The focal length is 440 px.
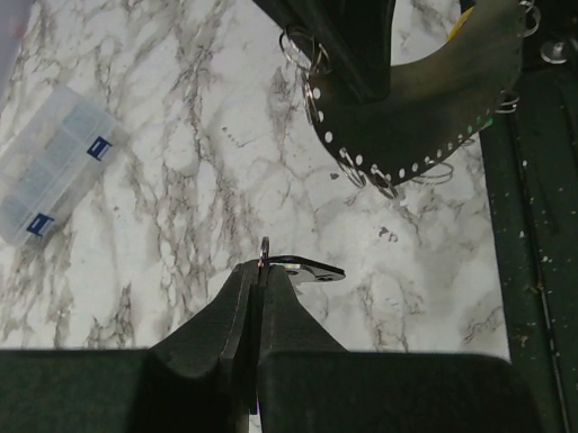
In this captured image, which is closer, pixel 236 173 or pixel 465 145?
pixel 465 145

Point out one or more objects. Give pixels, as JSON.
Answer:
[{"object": "small key", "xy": [308, 271]}, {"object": "keyring", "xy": [382, 187]}]

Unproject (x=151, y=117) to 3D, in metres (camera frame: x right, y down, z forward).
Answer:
(-0.181, -0.130, 0.578)

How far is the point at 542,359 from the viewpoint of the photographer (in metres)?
0.34

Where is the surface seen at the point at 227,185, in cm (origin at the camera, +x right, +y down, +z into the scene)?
(-7.0, -3.5, 49.5)

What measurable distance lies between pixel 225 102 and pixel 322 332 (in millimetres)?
488

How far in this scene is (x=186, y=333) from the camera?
0.09m

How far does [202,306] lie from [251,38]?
1.127ft

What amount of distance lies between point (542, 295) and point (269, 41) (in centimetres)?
41.5

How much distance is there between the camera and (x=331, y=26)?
0.533 ft

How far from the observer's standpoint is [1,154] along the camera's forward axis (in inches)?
26.32

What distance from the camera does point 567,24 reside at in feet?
1.38

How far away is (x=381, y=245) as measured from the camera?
409mm

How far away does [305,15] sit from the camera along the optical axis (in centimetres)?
16.1

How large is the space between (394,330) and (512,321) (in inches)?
3.64

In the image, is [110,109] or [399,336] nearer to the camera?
[399,336]

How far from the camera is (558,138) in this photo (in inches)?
15.36

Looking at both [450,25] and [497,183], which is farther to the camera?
[450,25]
